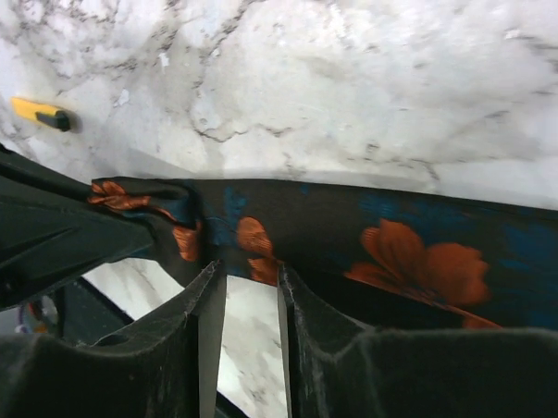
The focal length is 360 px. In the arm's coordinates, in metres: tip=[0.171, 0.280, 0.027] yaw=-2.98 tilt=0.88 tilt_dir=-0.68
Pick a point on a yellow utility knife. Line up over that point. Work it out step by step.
Yellow utility knife: at (53, 116)
Going straight down, the gripper lands at: (261, 267)
Offset right in the picture ≈ -0.167 m
Offset up in the picture ≈ 0.068 m
Picture right, in the arm's axes = (cos(yaw), sin(yaw)) = (cos(-2.98), sin(-2.98)) = (-0.987, -0.161)
Picture up, in the arm's axes = (-sin(yaw), cos(yaw)) = (0.161, -0.987)
Move = offset right × picture right + offset up × picture up = -0.167 × (-0.987, -0.161) + 0.068 × (0.161, -0.987) = (0.176, -0.040) m
Target = tip + move = (0.171, 0.280) + (0.176, -0.040) = (0.347, 0.240) m
Length of the move = √(0.176² + (-0.040)²) = 0.180 m
Lined up before moving (within 0.02 m)? 0.180 ≥ 0.02, so no
